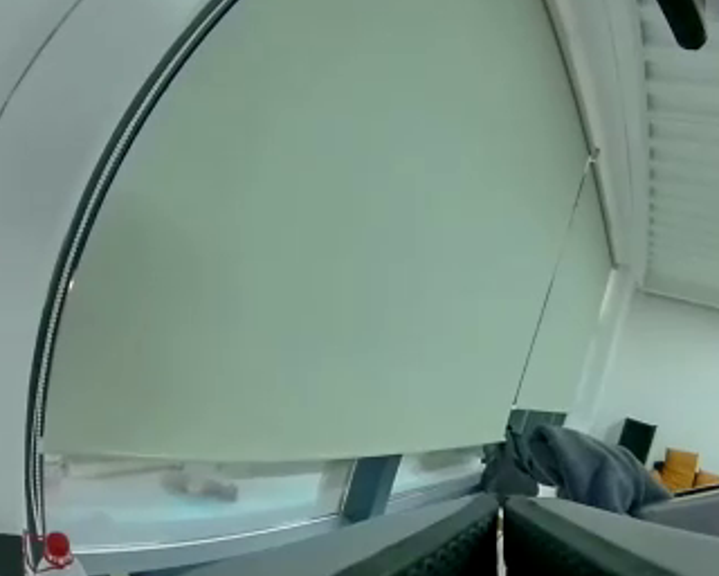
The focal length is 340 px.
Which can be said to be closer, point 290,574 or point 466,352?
point 290,574

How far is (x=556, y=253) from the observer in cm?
164.9

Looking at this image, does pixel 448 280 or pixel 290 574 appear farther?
pixel 448 280

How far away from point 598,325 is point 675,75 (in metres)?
2.468

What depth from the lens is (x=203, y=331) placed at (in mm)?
603

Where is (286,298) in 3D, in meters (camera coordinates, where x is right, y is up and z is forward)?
(-0.143, -0.019, 0.701)

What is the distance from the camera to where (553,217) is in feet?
5.070

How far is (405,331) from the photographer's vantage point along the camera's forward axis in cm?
94.3

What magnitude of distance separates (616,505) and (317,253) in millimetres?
672

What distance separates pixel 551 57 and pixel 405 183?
116.5cm

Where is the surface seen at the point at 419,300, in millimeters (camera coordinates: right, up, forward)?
(165, -34, 962)

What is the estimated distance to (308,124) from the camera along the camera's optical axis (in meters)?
0.664

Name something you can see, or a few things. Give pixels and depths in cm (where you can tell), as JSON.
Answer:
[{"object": "cloth", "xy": [576, 464], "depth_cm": 15.1}, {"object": "red cap", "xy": [57, 547]}]

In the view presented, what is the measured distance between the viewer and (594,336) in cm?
282.9

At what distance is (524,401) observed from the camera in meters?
1.684

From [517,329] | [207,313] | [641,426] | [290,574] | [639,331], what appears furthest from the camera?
[639,331]

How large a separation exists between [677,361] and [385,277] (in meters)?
3.973

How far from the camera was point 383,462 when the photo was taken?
102.9cm
